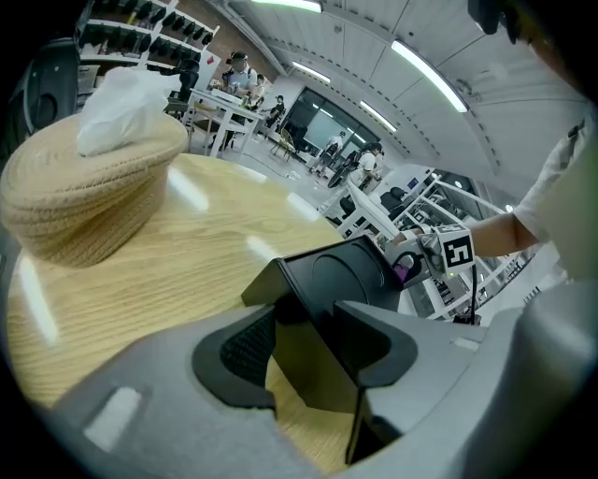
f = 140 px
Query: In this picture, how far from the camera is the point at (323, 235), in m? Reply in plain English.
Result: 0.36 metres, roughly.
Query: Based on this photo, what's the distance between the point at (323, 235) and the point at (372, 197), in m? Reply in plain English.
Result: About 1.38 metres apart.
Query: which is deeper the point at (397, 192) or the point at (271, 171)
Reply in plain English.
Result: Probably the point at (271, 171).
